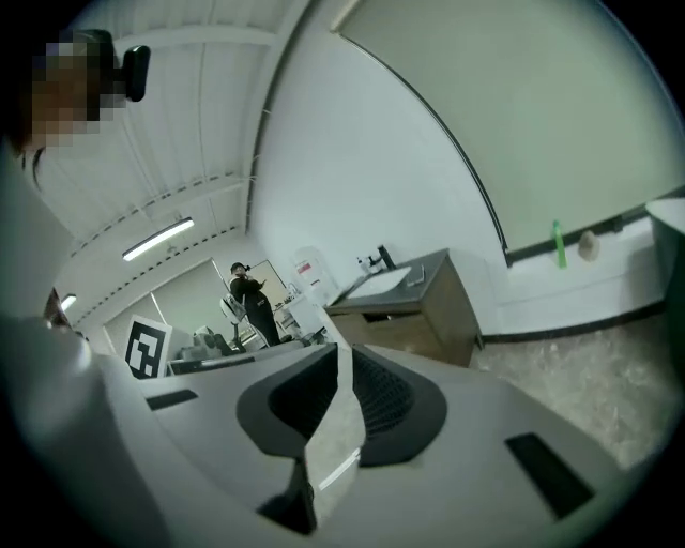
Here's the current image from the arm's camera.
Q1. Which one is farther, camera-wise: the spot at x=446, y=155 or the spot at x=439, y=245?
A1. The spot at x=439, y=245

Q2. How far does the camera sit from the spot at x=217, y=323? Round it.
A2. 3.2 m

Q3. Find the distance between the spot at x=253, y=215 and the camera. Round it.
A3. 2.9 m

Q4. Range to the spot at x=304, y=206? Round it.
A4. 1.6 m

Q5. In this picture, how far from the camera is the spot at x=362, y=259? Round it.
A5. 1.3 m

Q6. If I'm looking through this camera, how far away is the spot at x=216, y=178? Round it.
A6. 1.9 m

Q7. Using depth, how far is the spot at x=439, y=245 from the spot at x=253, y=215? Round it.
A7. 3.3 m

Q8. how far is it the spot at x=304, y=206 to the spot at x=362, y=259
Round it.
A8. 0.9 m

